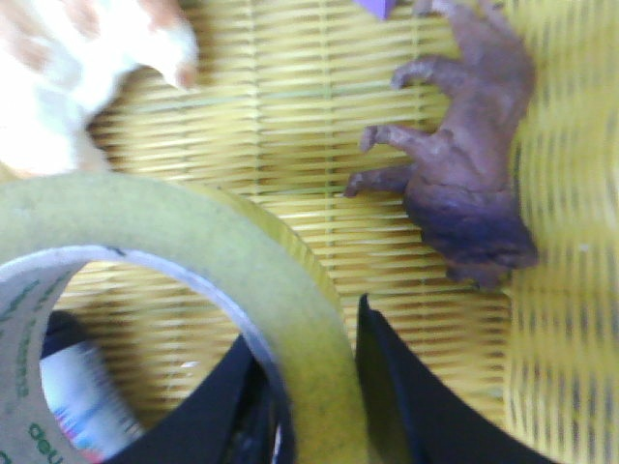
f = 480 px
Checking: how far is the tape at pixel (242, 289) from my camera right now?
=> About 9.7 centimetres
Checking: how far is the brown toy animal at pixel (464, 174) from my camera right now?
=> About 17.7 centimetres
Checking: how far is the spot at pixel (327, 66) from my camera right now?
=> About 21.2 centimetres
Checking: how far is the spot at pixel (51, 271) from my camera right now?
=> About 11.7 centimetres
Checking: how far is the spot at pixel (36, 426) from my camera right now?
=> About 12.8 centimetres
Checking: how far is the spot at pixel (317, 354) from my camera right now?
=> About 9.7 centimetres
